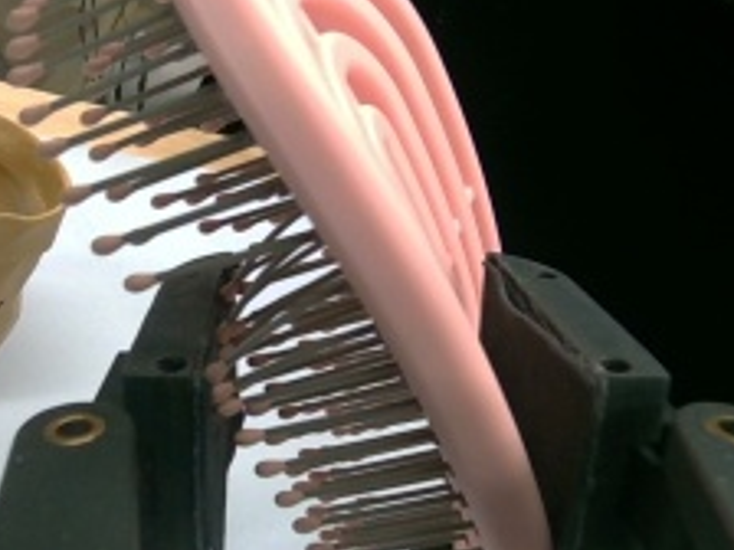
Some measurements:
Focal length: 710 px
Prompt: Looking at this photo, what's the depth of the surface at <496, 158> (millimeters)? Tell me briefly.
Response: About 1399 millimeters from the camera.

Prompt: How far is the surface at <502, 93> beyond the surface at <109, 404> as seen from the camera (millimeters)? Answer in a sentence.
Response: I'd say 1317 millimeters.

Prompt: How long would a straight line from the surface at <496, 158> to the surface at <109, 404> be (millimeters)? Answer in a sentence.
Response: It's about 1373 millimeters.

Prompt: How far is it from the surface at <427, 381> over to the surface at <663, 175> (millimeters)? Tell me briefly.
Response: Somewhere around 1210 millimeters.

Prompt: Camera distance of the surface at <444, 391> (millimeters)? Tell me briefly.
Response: 71 millimeters.

